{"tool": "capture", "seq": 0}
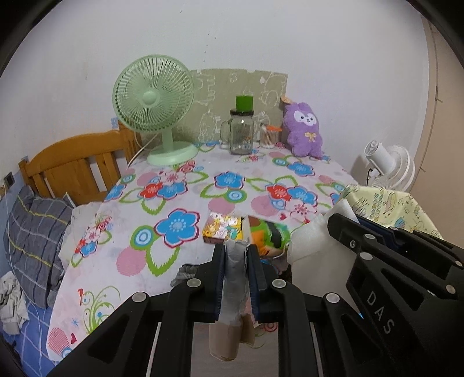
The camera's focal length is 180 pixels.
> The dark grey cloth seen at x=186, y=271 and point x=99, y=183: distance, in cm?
~76.2 cm
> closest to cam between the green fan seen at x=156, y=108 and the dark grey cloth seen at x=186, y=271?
the dark grey cloth
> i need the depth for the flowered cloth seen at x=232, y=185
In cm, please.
~40.8 cm
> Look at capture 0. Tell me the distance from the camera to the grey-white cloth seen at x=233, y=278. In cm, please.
~10.6 cm
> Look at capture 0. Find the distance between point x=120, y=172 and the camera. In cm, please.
~66.1 cm
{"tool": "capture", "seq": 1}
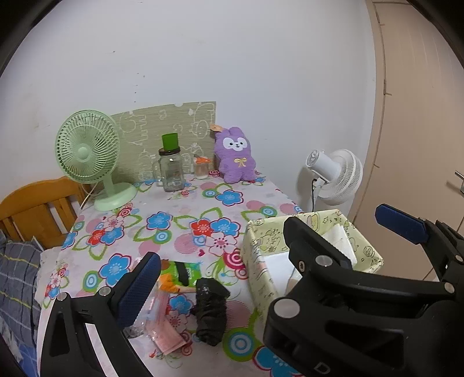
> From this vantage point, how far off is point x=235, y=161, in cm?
~59.8 cm
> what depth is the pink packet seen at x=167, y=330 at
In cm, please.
~19.8 cm
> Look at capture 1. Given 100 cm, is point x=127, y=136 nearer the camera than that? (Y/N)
Y
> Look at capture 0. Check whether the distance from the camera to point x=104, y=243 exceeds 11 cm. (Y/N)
Y
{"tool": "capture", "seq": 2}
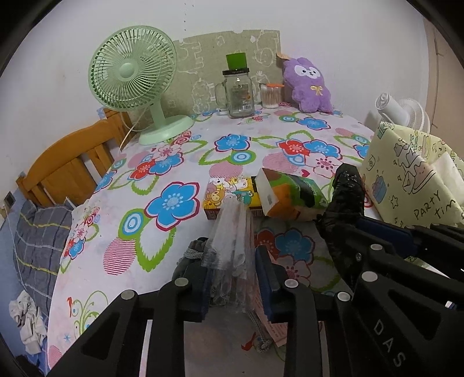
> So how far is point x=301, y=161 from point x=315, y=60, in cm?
~51.0 cm
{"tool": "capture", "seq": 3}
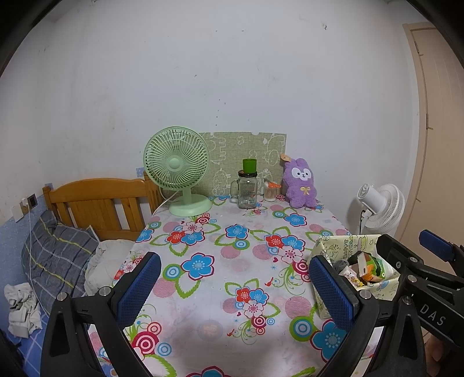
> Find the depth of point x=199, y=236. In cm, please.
~52.7 cm
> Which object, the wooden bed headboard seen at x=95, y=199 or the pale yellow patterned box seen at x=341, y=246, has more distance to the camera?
the wooden bed headboard
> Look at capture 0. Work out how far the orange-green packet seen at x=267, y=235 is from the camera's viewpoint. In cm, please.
~23.5 cm
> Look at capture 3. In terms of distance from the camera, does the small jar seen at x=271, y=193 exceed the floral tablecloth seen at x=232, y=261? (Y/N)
Y
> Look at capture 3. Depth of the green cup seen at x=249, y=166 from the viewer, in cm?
~63.0 cm
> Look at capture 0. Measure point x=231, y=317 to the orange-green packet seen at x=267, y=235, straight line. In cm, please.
~14.4 cm
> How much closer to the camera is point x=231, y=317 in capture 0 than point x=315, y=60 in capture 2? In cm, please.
33.6 cm
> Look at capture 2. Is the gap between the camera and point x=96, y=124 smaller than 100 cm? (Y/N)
Y
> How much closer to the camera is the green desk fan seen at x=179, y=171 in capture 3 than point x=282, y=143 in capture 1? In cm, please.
25.3 cm
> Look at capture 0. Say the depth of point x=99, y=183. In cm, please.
~66.3 cm
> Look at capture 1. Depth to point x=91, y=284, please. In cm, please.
~24.8 cm
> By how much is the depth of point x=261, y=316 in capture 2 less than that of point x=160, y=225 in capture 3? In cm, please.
45.7 cm
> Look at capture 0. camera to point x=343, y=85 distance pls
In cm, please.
~52.1 cm
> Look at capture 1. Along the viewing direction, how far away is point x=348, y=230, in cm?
~27.5 cm
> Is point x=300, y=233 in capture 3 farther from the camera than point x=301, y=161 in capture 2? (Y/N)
Y
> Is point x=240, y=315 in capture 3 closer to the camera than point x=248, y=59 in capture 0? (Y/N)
Y
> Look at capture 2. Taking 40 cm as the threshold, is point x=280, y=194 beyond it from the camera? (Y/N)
N
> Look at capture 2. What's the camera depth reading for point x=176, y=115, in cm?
~49.8 cm
